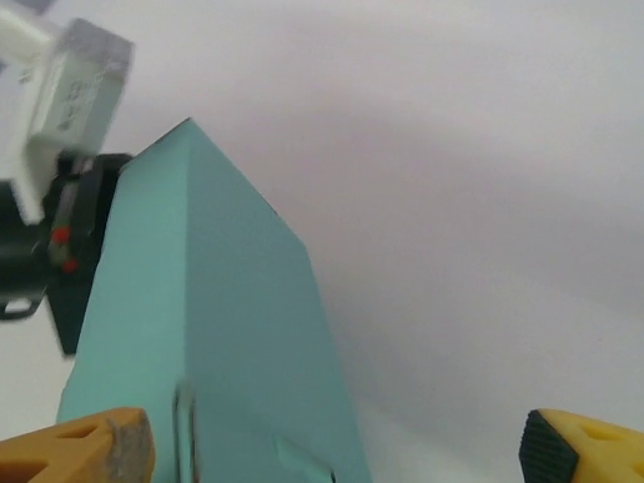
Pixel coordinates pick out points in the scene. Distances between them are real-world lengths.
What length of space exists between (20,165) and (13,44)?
1.83 inches

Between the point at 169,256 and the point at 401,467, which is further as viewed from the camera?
the point at 401,467

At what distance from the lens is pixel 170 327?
0.14 metres

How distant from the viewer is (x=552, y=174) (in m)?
0.28

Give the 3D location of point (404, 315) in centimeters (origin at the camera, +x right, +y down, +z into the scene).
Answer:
(4.8, 4.3, 28.1)

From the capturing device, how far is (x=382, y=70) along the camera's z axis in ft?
1.19

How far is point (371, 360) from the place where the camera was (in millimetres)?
279

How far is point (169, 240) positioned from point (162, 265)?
12 millimetres

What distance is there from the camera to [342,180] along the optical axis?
33.8 cm

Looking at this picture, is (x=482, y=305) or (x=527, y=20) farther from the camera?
(x=527, y=20)

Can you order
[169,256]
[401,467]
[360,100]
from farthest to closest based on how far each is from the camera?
1. [360,100]
2. [401,467]
3. [169,256]

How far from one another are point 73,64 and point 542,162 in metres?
0.24

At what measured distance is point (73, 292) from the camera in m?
0.22

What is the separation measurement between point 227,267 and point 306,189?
0.560ft

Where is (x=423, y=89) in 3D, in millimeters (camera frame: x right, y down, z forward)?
(71, -106, 340)

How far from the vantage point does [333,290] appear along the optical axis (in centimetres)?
30.7

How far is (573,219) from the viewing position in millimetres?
263

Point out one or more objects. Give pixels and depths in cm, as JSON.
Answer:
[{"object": "paper box", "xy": [220, 330], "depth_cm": 15.7}]
